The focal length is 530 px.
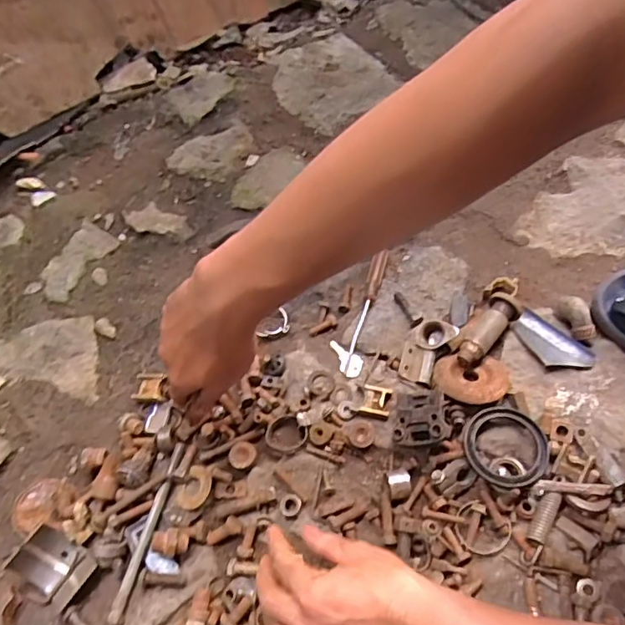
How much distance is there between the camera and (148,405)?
0.544m

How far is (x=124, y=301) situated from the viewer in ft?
1.993

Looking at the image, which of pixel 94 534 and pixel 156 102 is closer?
pixel 94 534

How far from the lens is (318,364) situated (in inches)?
21.48

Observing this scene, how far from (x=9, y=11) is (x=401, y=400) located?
680 millimetres

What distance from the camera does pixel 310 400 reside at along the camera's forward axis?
1.731 feet

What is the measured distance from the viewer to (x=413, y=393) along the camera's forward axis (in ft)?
1.701

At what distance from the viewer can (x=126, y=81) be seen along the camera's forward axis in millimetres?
805

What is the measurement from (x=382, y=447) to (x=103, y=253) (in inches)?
15.60

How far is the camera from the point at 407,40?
2.587ft

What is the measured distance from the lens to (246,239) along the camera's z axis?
30.3 centimetres

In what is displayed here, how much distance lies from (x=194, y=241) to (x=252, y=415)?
237mm

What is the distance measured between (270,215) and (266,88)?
53.5 centimetres

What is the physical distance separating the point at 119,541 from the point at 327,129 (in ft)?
1.768

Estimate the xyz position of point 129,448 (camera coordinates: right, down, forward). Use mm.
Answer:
(-181, 135, 522)

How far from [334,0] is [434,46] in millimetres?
216

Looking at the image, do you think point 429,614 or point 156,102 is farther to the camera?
point 156,102

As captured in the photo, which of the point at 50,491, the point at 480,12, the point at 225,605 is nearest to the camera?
the point at 225,605

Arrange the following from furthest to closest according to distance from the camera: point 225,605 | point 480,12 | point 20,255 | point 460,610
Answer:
1. point 480,12
2. point 20,255
3. point 225,605
4. point 460,610

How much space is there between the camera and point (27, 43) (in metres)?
0.707

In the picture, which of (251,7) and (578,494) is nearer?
(578,494)

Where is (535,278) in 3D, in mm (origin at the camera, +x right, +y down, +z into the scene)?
(247, -37, 583)

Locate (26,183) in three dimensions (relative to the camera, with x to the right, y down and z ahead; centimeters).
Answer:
(-37.7, -17.0, 70.5)
